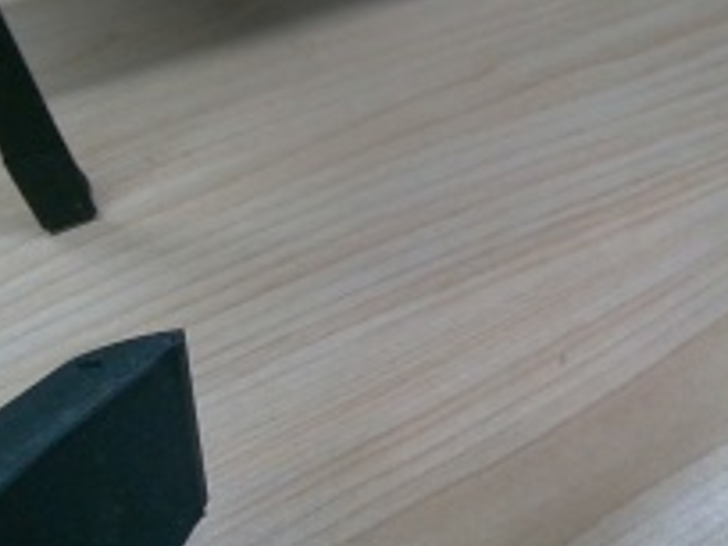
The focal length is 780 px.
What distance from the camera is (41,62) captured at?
0.624ft

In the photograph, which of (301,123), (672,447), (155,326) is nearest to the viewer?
(672,447)

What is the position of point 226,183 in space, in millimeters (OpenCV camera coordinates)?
(-24, -16, 148)

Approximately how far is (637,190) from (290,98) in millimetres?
75

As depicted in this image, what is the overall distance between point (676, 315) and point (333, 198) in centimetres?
6.3

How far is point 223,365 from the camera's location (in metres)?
0.116

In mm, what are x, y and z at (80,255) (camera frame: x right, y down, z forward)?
(-46, -3, 139)

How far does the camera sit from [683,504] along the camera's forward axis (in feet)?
0.288

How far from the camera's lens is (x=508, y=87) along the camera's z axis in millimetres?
161

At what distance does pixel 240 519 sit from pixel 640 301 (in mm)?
64

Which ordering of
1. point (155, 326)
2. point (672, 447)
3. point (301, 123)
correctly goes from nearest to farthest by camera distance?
1. point (672, 447)
2. point (155, 326)
3. point (301, 123)

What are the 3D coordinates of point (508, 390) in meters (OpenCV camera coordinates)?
(0.020, 0.016, 0.105)

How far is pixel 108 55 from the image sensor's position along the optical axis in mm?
190

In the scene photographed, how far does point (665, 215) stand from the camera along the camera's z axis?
126 millimetres

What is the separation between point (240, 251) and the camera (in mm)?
134

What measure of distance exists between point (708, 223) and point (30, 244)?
11.5cm

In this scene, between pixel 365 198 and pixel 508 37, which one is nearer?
pixel 365 198

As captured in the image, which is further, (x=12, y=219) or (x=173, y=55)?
(x=173, y=55)

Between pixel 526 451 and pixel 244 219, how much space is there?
0.067 m

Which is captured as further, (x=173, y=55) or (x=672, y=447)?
(x=173, y=55)

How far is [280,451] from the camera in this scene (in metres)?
0.103

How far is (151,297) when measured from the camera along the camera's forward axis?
128 millimetres
